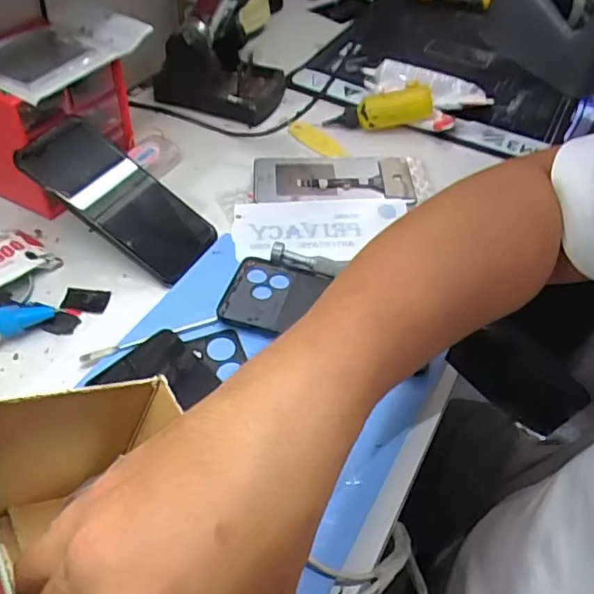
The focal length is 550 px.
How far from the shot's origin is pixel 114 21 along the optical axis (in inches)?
21.88

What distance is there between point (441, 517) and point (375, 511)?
0.26 m

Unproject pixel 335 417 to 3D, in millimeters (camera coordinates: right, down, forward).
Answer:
(14, 45, 205)

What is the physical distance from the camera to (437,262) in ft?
0.92

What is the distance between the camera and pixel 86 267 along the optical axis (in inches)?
19.12

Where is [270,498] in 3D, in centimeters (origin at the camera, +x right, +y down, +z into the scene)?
(-0.9, 7.1, 19.4)

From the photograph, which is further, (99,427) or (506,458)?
(506,458)

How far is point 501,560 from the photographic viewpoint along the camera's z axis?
37.3cm

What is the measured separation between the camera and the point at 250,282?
0.47 metres

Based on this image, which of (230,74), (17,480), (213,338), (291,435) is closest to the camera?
(291,435)

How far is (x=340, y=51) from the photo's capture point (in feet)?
2.59

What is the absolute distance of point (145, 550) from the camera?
7.27 inches

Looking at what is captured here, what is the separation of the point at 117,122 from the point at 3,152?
123 mm

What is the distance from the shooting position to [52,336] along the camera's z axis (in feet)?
1.43

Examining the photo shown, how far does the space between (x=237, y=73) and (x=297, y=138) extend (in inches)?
5.44

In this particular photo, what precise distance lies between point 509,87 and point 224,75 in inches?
14.52

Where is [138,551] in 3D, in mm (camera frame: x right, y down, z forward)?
(-53, 85, 185)

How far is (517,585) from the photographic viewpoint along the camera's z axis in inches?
13.69

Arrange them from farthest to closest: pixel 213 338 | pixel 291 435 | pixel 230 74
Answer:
pixel 230 74, pixel 213 338, pixel 291 435

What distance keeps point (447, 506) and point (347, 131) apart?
1.423 feet

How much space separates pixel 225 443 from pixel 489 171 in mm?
247

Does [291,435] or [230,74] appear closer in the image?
[291,435]

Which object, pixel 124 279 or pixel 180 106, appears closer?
pixel 124 279
